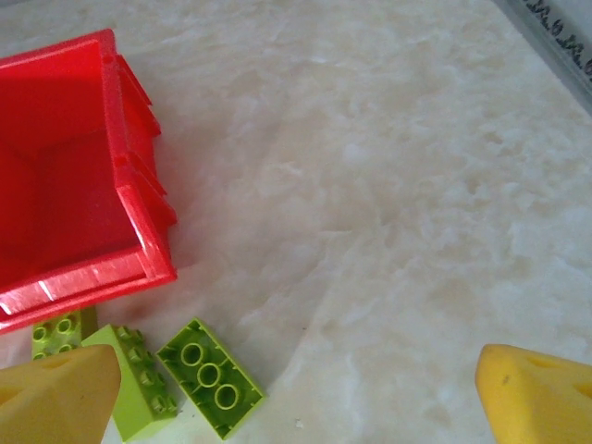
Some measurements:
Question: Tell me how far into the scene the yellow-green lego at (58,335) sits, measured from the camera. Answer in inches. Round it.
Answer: approx. 9 inches

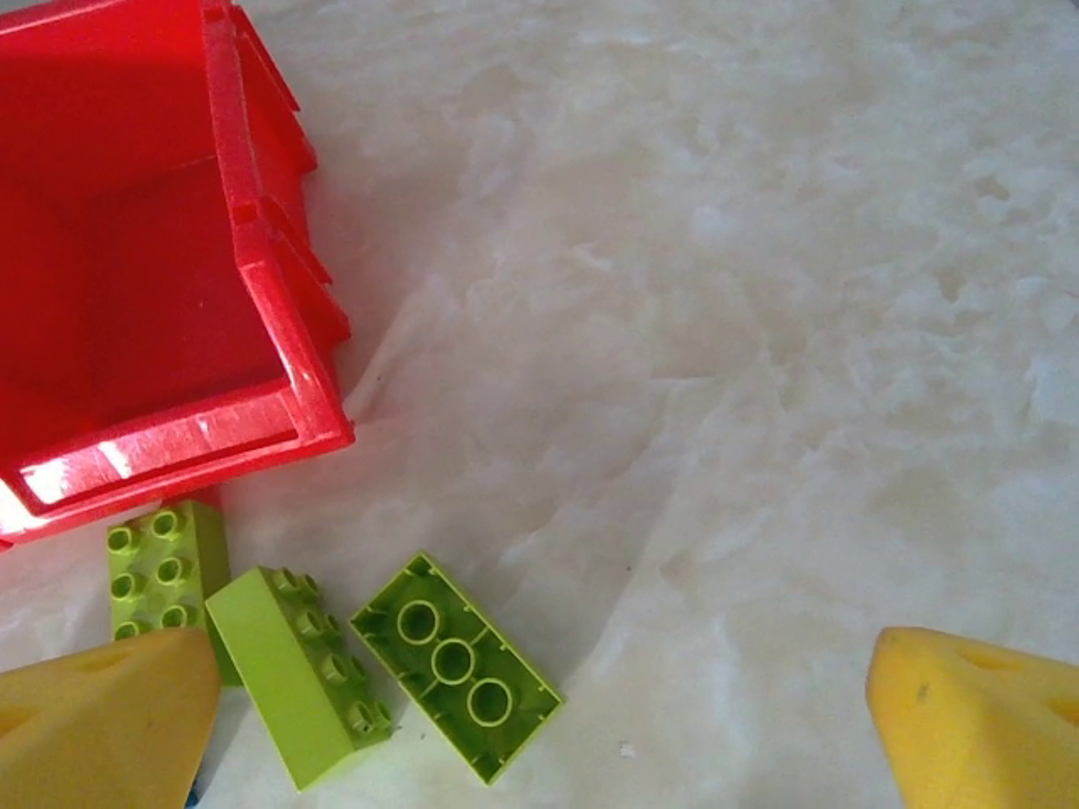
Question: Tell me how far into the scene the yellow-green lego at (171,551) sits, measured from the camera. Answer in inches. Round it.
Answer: approx. 9 inches

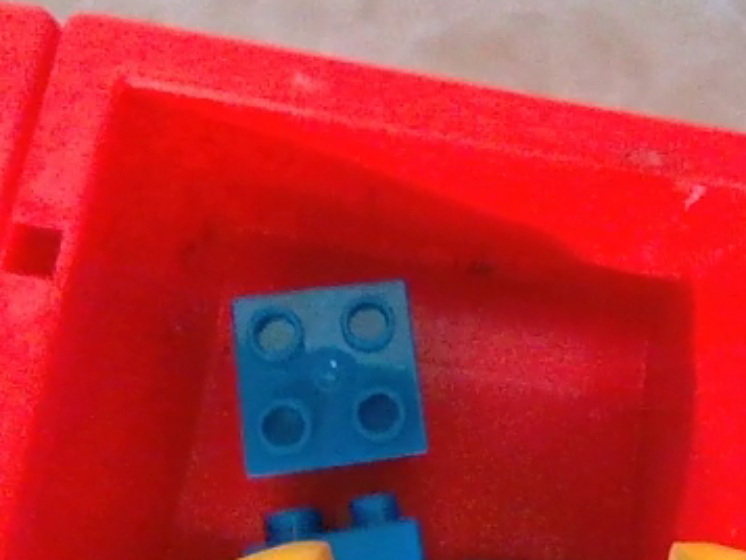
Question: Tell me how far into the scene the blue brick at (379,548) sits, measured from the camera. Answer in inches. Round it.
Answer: approx. 6 inches

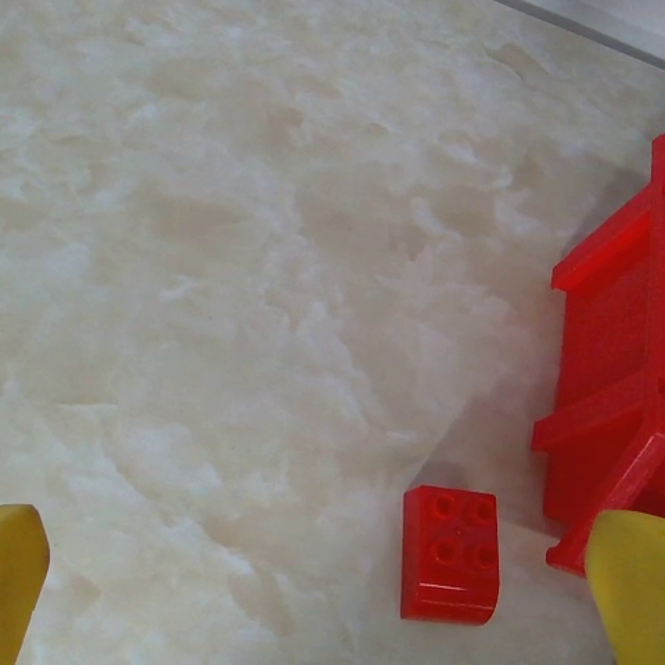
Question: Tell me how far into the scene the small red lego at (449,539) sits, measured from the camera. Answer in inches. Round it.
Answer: approx. 8 inches

